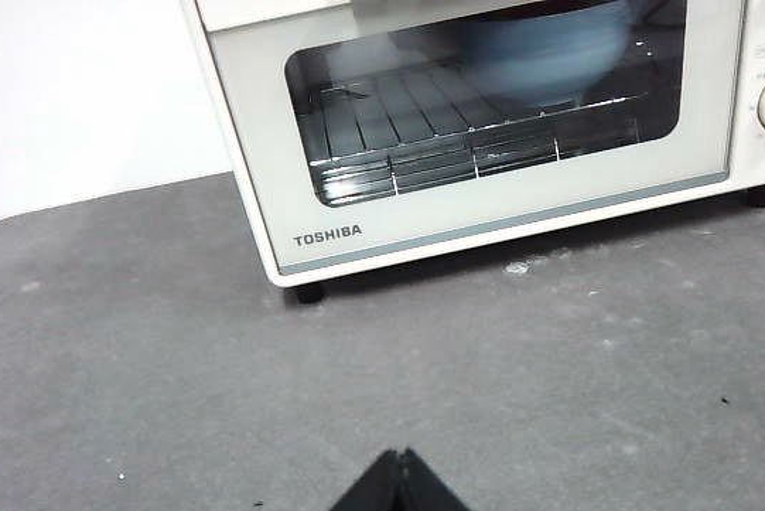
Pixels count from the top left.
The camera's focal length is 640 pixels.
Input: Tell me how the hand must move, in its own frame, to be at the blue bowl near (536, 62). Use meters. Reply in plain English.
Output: In the end effector's frame, the offset from the fingertips to the blue bowl near (536, 62) is 0.08 meters to the right, 0.09 meters up and 0.28 meters forward.
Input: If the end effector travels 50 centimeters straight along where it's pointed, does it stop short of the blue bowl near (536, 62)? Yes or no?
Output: no
